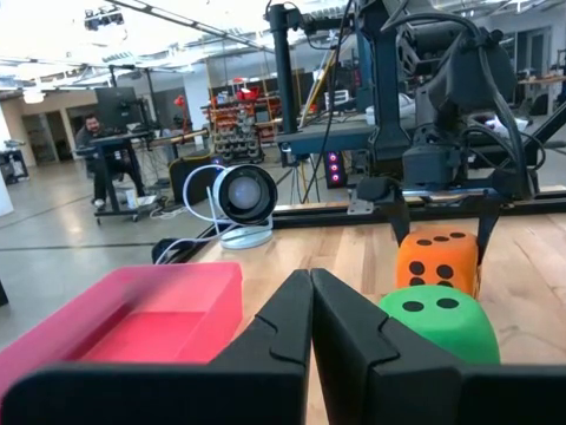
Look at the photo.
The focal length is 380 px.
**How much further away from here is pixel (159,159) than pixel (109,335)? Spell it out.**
Four hundred eighty-seven centimetres.

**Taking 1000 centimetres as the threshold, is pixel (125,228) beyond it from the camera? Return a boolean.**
False

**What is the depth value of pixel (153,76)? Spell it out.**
Five hundred thirty-five centimetres.

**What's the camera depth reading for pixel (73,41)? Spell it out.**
Four hundred ninety-six centimetres.

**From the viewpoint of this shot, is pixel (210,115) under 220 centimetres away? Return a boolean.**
False

